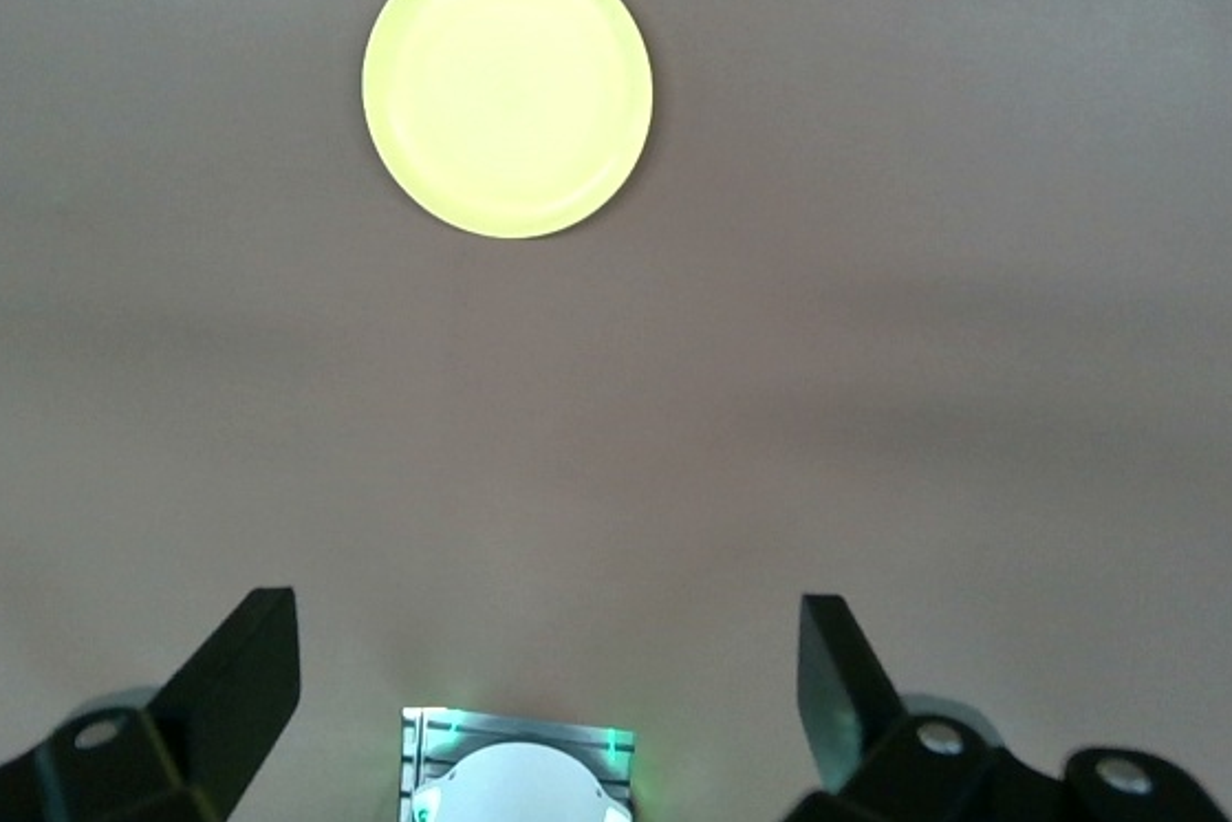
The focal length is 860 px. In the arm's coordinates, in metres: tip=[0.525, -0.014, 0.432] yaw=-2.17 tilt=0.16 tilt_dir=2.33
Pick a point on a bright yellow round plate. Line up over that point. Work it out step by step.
Bright yellow round plate: pixel (508, 71)
Spot straight below the gripper: (612, 221)
Gap right in the image: about -0.066 m
Gap up in the image: about 0.099 m
Image right, in the arm's axes = (cos(yaw), sin(yaw)) = (cos(-2.17), sin(-2.17)) = (-0.564, -0.826)
Image up, in the arm's axes = (-sin(yaw), cos(yaw)) = (0.826, -0.564)
Move = gap right * image right + gap up * image up = -0.066 * (-0.564, -0.826) + 0.099 * (0.826, -0.564) = (0.119, -0.001) m
Goal = tip + move = (0.525, -0.014) + (0.119, -0.001) = (0.644, -0.015) m
Length of the move = sqrt(0.119^2 + (-0.001)^2) = 0.119 m
Lined up before moving (within 0.02 m)? 0.119 >= 0.02, so no
